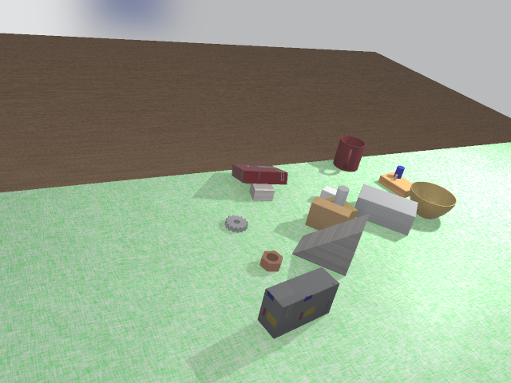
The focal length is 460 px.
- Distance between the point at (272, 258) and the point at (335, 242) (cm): 13 cm
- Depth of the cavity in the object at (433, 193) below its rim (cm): 6 cm
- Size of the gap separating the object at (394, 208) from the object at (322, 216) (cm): 8 cm
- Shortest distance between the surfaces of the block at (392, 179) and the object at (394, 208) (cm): 10 cm
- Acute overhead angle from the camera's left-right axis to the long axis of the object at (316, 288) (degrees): 36°
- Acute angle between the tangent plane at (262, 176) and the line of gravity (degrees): 22°
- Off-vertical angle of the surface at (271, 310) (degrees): 0°
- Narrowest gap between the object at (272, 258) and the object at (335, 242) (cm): 4 cm
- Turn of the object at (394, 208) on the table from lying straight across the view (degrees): 22°
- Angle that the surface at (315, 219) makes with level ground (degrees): 90°
